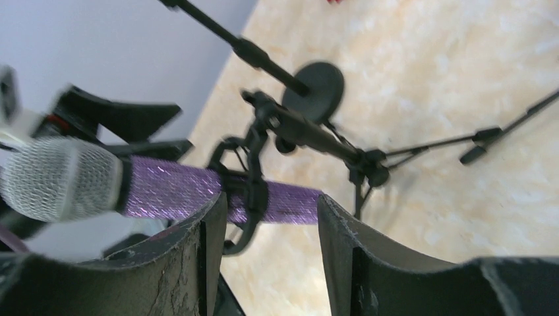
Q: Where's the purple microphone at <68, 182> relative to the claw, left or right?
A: left
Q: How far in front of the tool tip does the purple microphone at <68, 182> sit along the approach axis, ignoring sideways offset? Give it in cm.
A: 0.8
